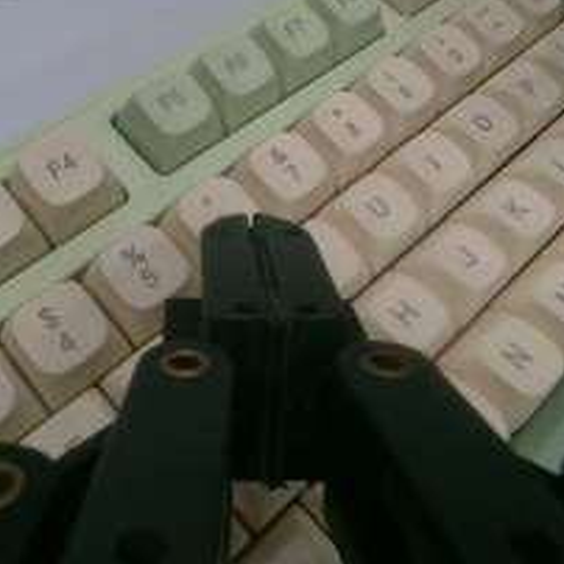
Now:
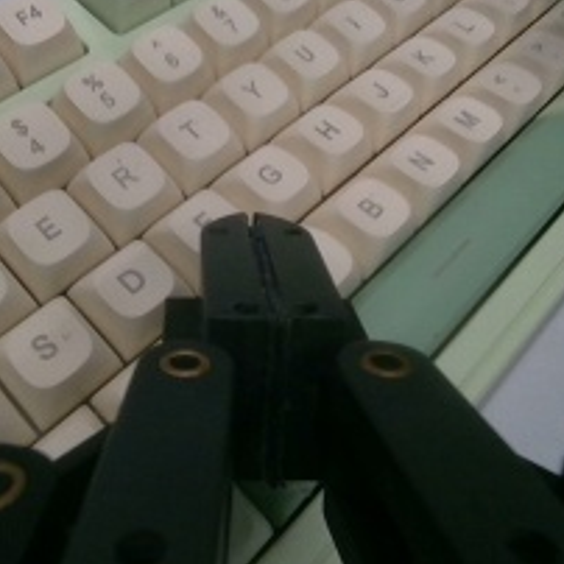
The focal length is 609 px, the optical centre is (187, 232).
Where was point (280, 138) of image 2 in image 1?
hidden
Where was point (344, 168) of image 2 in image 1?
hidden
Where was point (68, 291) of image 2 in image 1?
hidden
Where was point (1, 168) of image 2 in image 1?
[26, 369]
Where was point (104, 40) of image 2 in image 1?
[147, 183]
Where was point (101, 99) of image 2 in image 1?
[143, 276]
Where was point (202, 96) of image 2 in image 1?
hidden
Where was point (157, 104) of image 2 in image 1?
hidden
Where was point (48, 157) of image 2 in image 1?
[81, 357]
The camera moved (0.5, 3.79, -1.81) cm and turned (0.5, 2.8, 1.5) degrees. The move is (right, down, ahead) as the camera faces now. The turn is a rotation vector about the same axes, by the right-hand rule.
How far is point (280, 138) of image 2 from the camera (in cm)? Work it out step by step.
Same point in image 1: hidden, so can't triangulate
Estimated depth ≈ 13.5 cm
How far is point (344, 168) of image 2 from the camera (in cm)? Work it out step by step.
Same point in image 1: hidden, so can't triangulate
Estimated depth ≈ 13.2 cm
